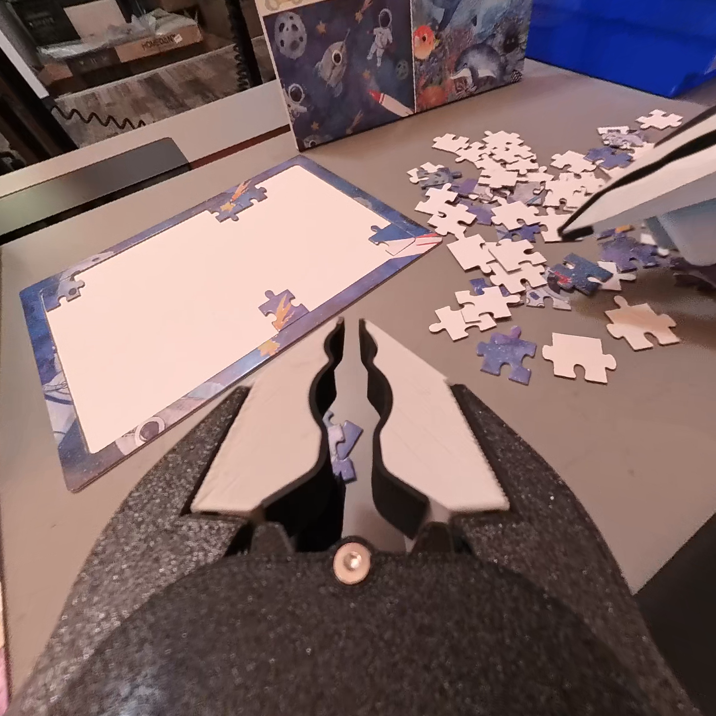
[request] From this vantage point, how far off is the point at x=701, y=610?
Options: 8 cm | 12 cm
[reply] 12 cm
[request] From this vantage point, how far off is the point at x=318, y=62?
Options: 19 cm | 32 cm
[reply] 32 cm
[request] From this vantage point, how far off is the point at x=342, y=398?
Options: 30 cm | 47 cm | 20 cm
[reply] 20 cm
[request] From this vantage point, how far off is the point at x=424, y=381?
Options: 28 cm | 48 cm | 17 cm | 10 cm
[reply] 10 cm
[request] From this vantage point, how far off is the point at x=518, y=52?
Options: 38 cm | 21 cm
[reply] 38 cm
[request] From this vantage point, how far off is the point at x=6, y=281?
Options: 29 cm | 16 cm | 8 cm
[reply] 29 cm
